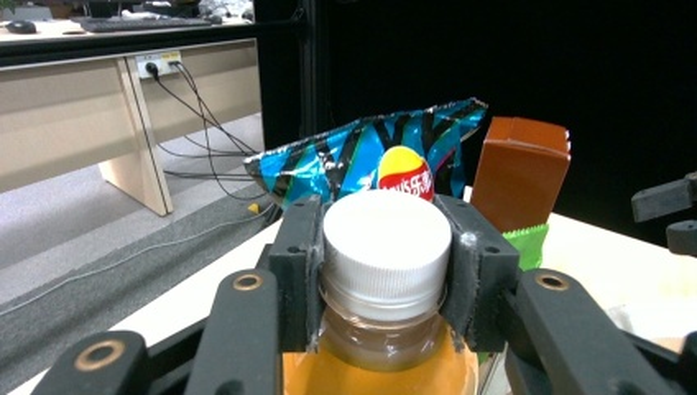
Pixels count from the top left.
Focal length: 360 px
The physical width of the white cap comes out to 2.7 centimeters.
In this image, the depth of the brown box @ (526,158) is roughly 21.1 centimeters.
